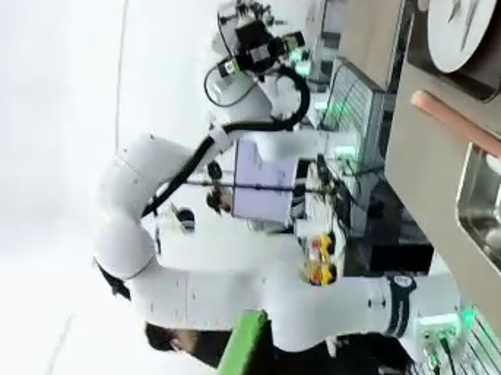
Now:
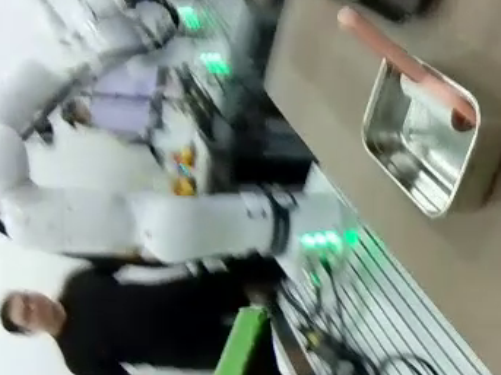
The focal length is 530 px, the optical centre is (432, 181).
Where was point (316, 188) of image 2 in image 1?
[435, 270]
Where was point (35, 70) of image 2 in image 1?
[161, 160]
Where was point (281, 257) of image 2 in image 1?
[402, 339]
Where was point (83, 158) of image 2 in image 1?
[228, 245]
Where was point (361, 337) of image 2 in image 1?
out of view
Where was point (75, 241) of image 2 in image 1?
[197, 316]
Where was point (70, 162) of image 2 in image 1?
[215, 249]
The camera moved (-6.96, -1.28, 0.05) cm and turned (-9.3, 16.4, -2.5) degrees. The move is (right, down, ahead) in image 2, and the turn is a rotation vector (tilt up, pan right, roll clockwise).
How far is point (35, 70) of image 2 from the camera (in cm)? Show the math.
In image 1: (161, 160)
Lens distortion: too large to triangulate
Estimated depth ≈ 77.1 cm
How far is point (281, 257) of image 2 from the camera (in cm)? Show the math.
In image 1: (402, 339)
Lens distortion: too large to triangulate
Estimated depth ≈ 100.1 cm
